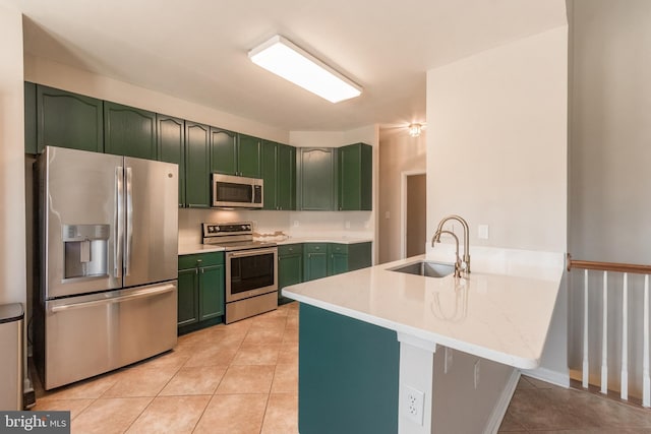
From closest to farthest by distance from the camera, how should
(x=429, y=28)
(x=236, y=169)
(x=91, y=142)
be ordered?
(x=429, y=28) → (x=91, y=142) → (x=236, y=169)

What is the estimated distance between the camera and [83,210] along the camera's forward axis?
203 cm

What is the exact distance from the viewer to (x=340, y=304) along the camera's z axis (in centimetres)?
112

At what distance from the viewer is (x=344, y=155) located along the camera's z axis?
14.4 ft

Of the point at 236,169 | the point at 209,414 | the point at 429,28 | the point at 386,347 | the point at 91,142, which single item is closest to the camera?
the point at 386,347

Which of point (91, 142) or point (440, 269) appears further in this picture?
point (91, 142)

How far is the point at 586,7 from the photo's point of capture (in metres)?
2.57

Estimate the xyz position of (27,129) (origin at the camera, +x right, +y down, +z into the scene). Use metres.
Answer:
(-2.29, -0.67, 2.21)

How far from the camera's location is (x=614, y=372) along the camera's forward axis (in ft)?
8.27

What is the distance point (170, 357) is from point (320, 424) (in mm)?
1734

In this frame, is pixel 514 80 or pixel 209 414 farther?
pixel 514 80

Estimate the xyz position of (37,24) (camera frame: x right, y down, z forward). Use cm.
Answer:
(-207, -138, 206)

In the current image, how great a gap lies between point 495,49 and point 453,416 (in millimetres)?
2592

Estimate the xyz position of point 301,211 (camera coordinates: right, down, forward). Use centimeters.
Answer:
(-39, -8, 472)

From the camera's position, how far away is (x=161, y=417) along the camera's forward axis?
1737 millimetres

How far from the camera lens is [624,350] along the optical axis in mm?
1995

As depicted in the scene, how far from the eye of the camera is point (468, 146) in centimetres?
247

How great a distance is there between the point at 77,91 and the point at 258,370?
3.02 metres

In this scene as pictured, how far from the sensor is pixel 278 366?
232 centimetres

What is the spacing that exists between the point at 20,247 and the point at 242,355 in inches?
69.1

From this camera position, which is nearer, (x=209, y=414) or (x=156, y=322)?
(x=209, y=414)

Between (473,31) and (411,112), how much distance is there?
5.63 feet

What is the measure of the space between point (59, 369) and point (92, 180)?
131 cm
